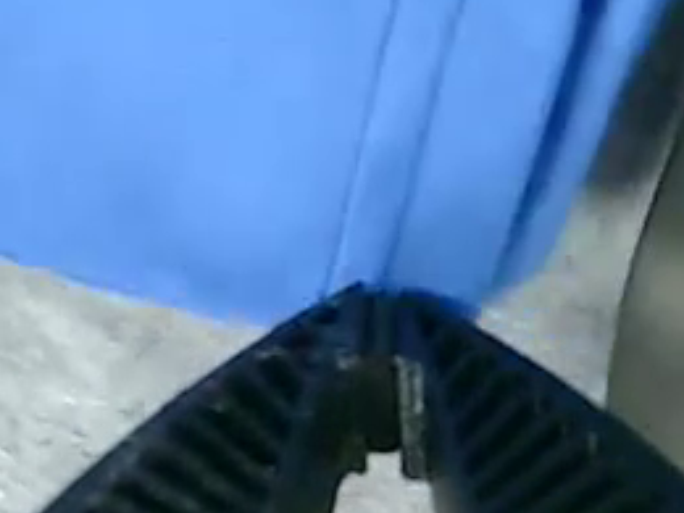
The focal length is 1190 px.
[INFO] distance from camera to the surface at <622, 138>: 5.6 inches.
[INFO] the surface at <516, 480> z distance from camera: 4.0 inches.
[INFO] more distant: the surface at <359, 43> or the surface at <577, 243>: The surface at <577, 243>.
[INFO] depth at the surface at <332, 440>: 4.6 inches.
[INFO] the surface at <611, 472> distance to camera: 4.0 inches.
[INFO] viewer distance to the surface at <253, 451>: 4.3 inches.
